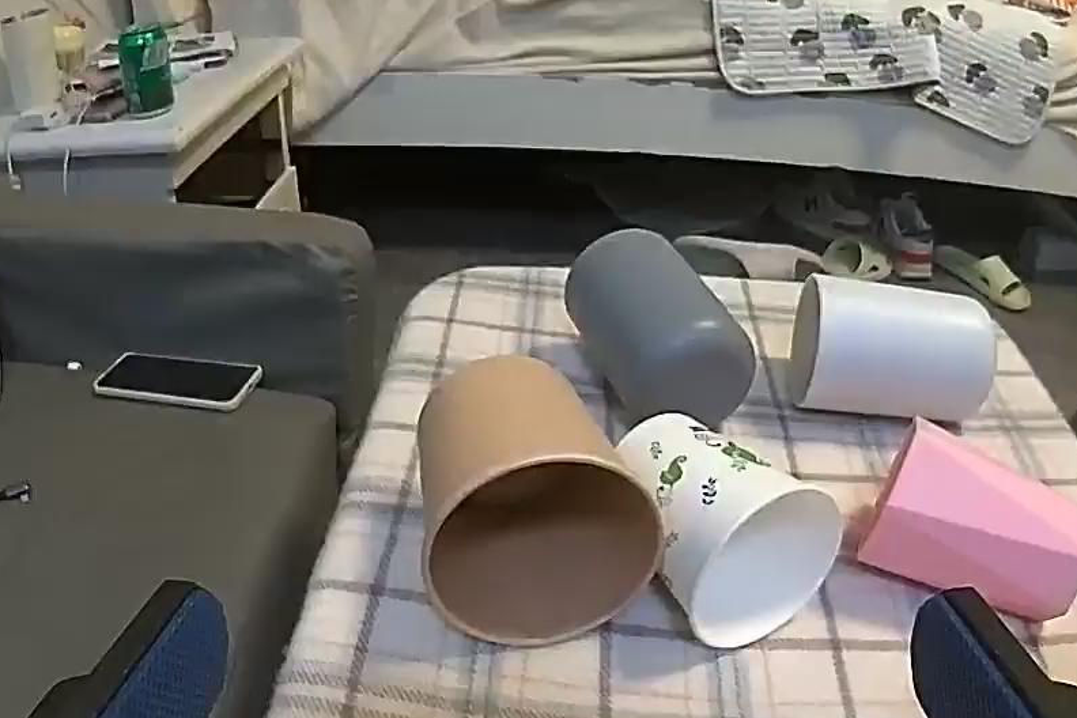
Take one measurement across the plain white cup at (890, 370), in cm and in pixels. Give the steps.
True size: about 6.9 cm
Edges: (884, 417), (902, 286)
Apparent size = sqrt((902 - 884)^2 + (417 - 286)^2) = 132 px
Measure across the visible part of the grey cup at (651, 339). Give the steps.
True size: about 7.1 cm
Edges: (600, 379), (713, 292)
Apparent size = sqrt((713 - 600)^2 + (379 - 292)^2) = 143 px
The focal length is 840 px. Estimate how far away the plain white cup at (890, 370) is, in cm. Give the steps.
Depth = focal length * true size / apparent size = 840 * 6.9 / 132 = 43.9 cm
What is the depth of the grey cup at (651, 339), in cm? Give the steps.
Depth = focal length * true size / apparent size = 840 * 7.1 / 143 = 41.7 cm
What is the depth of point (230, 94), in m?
1.045
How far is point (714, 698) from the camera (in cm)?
29.3
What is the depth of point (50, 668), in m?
0.486
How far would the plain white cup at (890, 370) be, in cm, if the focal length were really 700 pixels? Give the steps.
Depth = focal length * true size / apparent size = 700 * 6.9 / 132 = 36.6 cm
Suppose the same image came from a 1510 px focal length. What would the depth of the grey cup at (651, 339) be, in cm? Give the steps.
Depth = focal length * true size / apparent size = 1510 * 7.1 / 143 = 75.0 cm
